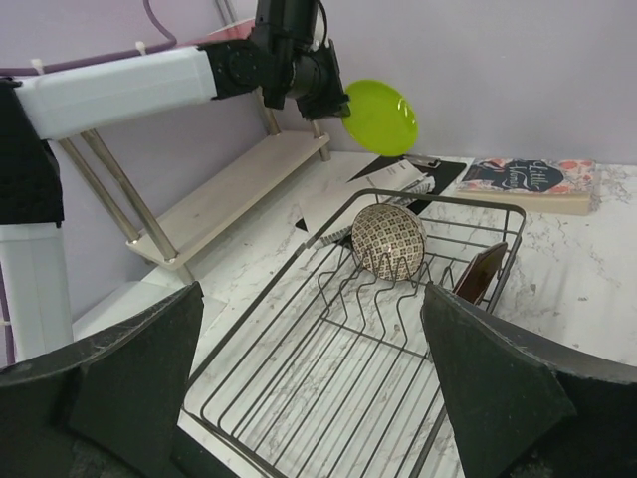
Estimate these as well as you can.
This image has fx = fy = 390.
viewer distance to point (401, 430)	0.427 m
greater camera distance (point (245, 157), point (590, 104))	point (245, 157)
Distance (point (590, 104), point (212, 421))	0.745 m
depth order point (429, 357) vs point (174, 80) - farther	point (429, 357)
larger camera distance point (212, 421) or point (329, 453)	point (212, 421)
real distance point (245, 157) to point (401, 430)	0.759 m
distance between point (174, 80) and point (429, 357)	0.421 m
